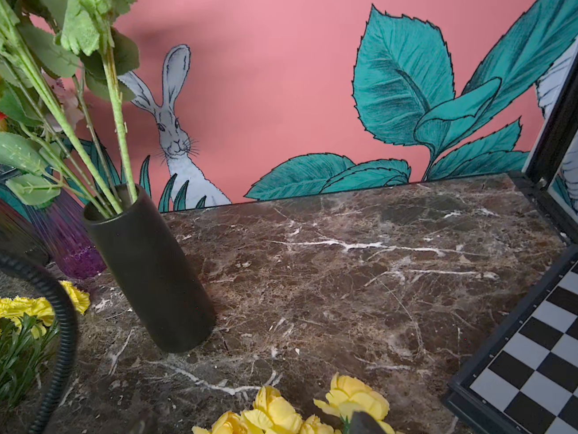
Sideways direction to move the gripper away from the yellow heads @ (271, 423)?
Left.
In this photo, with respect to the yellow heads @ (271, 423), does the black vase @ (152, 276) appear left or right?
Left.
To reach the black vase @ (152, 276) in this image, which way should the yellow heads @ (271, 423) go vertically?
Up.
